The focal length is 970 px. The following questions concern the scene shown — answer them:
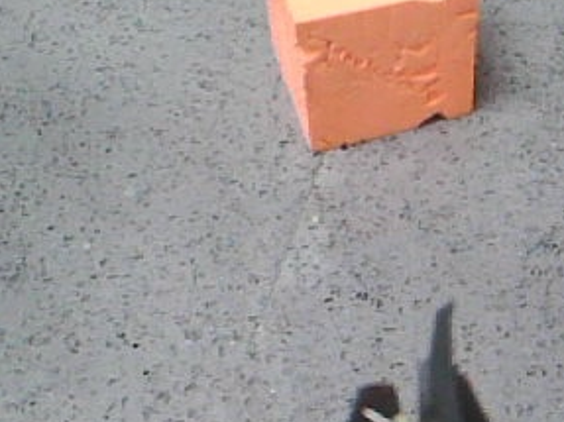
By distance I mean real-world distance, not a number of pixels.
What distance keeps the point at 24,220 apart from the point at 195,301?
0.071 metres

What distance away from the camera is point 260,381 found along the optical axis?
29.2cm

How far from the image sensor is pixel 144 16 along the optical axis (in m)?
0.411

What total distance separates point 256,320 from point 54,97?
135mm

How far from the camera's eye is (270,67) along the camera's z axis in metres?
0.383

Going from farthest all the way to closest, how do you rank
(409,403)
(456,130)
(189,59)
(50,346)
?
(189,59)
(456,130)
(50,346)
(409,403)

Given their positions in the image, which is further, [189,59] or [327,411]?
[189,59]

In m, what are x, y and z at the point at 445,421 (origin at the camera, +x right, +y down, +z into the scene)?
(0.017, 0.022, 0.099)

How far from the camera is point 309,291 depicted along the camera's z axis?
12.22 inches

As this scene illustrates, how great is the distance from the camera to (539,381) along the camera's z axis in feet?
0.918

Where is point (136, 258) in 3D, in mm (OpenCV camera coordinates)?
(-47, 15, 327)

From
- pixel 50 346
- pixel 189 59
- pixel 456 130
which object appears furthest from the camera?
pixel 189 59

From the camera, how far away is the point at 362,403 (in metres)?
0.108

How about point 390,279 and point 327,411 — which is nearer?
point 327,411

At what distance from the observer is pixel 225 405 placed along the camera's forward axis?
0.288 m

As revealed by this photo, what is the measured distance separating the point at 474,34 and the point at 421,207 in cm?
6.2

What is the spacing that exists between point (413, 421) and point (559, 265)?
211 millimetres

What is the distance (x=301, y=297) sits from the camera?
1.014 feet

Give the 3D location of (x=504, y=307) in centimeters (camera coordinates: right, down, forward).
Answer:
(6.9, 3.0, 29.8)

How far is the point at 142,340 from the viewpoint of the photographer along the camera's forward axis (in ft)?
1.004

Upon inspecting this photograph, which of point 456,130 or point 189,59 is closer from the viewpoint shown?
point 456,130

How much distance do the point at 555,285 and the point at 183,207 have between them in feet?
0.423

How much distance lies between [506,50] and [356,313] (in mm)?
137
